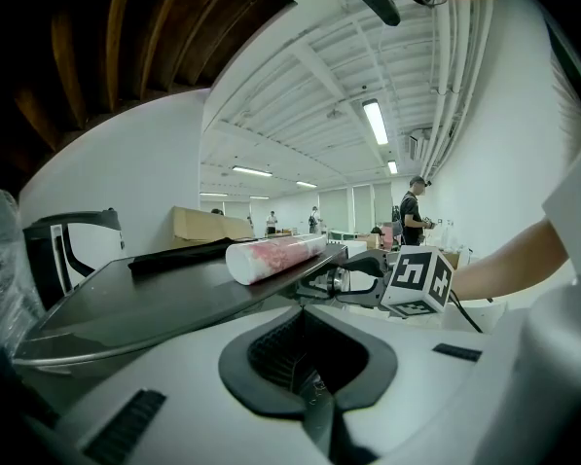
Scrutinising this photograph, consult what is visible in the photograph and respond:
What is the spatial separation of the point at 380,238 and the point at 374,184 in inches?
72.96

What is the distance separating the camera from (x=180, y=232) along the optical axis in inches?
27.24

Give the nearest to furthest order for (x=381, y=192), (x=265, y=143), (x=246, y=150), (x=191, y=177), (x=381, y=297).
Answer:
1. (x=381, y=297)
2. (x=191, y=177)
3. (x=265, y=143)
4. (x=246, y=150)
5. (x=381, y=192)

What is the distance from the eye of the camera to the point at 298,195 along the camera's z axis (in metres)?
4.951

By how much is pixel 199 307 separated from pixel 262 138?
311.0 cm

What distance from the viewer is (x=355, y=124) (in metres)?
1.824

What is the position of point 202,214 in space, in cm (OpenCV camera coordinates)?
(-60.0, -12.5, 92.4)

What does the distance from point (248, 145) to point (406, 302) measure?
325.5cm

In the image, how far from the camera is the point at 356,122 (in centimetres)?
177.9

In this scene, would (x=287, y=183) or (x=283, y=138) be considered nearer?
(x=283, y=138)

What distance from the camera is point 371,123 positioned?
157.8cm

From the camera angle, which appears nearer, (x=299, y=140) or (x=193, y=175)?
(x=193, y=175)

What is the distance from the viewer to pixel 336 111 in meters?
1.466

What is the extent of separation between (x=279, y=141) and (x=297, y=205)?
2443mm

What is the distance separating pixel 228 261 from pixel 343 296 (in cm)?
22.8

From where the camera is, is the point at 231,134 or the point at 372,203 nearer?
the point at 231,134

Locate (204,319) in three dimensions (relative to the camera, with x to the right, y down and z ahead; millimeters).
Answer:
(-74, 74, 105)

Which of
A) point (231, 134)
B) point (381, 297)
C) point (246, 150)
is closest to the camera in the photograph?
point (381, 297)

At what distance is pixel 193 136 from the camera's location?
121.2 cm

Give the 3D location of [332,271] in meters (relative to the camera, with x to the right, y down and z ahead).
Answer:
(0.083, 0.079, 0.279)

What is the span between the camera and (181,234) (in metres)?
0.689

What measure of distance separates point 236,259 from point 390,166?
4546 mm

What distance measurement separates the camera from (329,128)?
233.2 centimetres
